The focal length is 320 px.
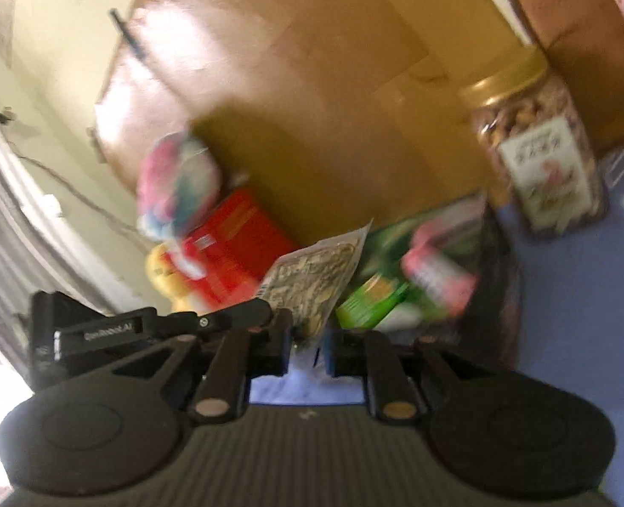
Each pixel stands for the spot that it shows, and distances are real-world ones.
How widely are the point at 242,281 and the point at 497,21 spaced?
46.6 cm

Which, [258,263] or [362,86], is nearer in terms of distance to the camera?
[362,86]

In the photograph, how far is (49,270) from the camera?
1.00 meters

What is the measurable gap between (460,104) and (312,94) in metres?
0.17

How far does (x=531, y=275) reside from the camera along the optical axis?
0.21m

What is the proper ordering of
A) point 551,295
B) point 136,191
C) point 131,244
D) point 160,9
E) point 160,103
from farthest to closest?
point 131,244 → point 136,191 → point 160,103 → point 160,9 → point 551,295

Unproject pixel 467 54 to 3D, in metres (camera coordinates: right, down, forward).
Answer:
(0.160, -0.201, 0.247)

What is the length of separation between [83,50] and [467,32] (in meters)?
0.66

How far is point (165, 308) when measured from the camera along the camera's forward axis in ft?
2.61

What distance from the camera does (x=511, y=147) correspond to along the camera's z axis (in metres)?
0.21

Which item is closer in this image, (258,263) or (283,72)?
(283,72)

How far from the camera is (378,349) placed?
3.31 inches

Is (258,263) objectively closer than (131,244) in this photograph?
Yes

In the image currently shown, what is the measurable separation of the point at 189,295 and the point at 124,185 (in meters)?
0.32

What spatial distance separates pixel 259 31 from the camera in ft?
0.98

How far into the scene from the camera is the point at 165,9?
0.30 meters

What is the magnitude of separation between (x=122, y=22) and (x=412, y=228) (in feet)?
1.73

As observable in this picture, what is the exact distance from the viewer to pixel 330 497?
0.04 m

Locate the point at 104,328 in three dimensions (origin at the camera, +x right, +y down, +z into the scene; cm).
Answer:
(-11.4, 4.2, 14.4)

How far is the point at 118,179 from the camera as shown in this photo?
2.086 feet

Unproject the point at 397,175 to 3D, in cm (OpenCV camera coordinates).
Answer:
(11.1, -10.0, 38.9)

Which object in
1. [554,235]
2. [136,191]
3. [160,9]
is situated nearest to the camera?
[554,235]

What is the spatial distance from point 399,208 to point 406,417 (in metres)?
0.39
